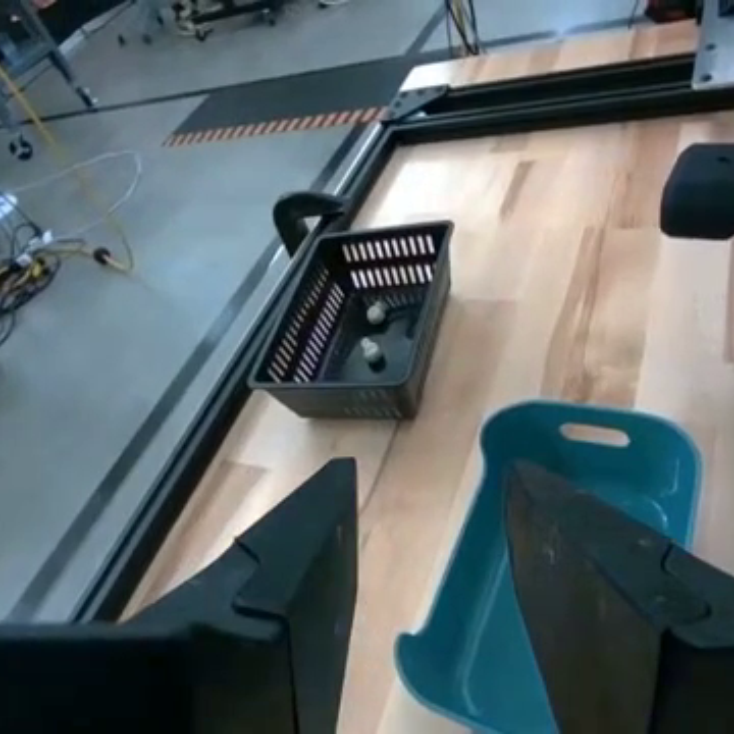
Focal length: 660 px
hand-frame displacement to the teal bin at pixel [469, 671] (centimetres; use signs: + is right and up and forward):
(+3.5, -18.2, +14.6)
